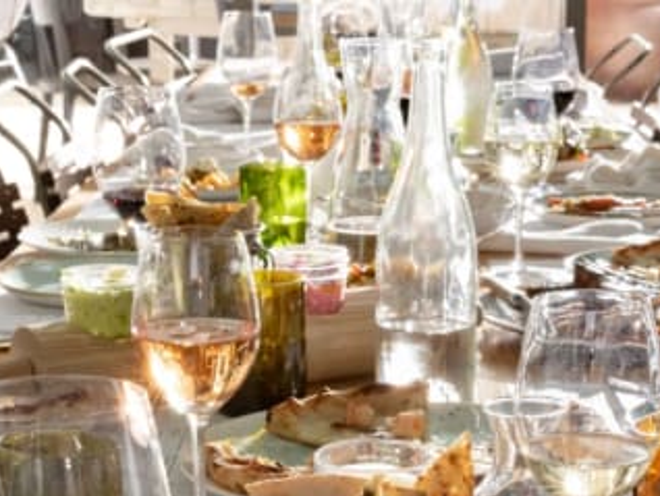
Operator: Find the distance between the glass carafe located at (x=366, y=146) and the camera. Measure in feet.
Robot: 8.5
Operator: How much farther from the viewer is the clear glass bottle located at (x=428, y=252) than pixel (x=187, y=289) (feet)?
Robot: 1.3
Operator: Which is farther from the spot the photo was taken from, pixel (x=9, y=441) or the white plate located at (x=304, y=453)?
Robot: white plate located at (x=304, y=453)
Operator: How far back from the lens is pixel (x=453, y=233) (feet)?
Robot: 7.3
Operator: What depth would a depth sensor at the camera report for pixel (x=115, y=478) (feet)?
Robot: 4.6
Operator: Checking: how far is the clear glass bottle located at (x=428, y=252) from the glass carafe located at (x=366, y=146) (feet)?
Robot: 1.3
